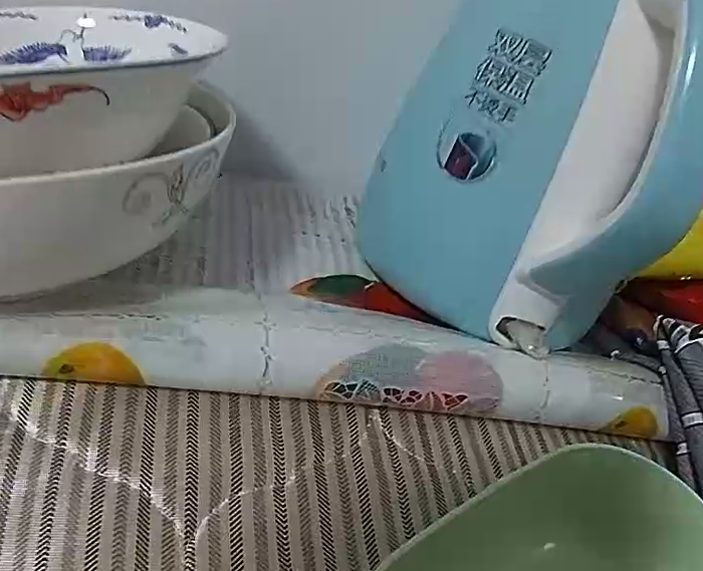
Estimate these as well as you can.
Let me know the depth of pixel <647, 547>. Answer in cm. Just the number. 15.4
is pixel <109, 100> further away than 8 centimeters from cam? Yes
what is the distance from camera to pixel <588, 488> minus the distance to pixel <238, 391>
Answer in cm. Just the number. -7.7
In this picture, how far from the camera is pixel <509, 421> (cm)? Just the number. 27.5
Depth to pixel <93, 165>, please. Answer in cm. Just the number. 20.2
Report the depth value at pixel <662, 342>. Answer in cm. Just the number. 29.2
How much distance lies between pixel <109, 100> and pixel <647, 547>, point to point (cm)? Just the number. 22.0
